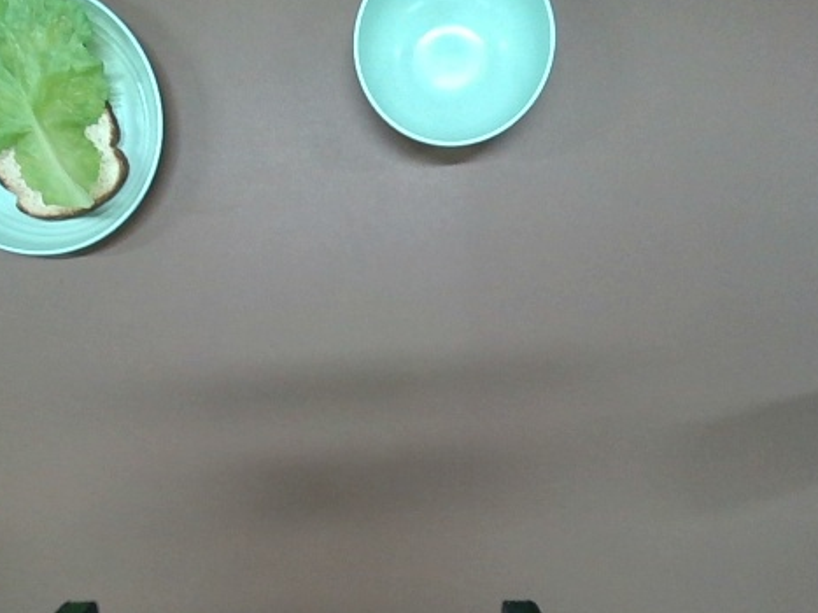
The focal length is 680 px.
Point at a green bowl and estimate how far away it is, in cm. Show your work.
Location: (454, 23)
Edge pixels: (354, 41), (554, 41)
Size in pixels = 554 - 354 = 200 px
Physical size ≈ 13.4 cm
Depth = focal length * physical size / size in pixels = 680 * 13.4 / 200 = 45.6 cm
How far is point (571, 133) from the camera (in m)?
0.512
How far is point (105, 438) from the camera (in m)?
0.568
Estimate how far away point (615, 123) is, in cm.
50.9
